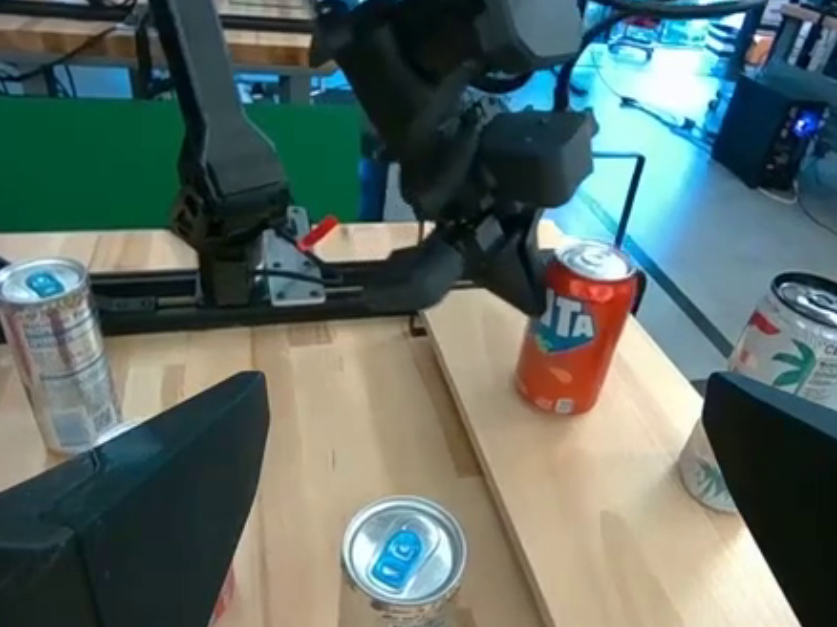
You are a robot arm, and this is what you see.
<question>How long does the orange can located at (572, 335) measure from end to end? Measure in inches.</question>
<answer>5.0 inches</answer>
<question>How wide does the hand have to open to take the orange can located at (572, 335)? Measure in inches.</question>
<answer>2.2 inches</answer>
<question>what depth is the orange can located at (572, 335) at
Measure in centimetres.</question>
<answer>41.6 centimetres</answer>
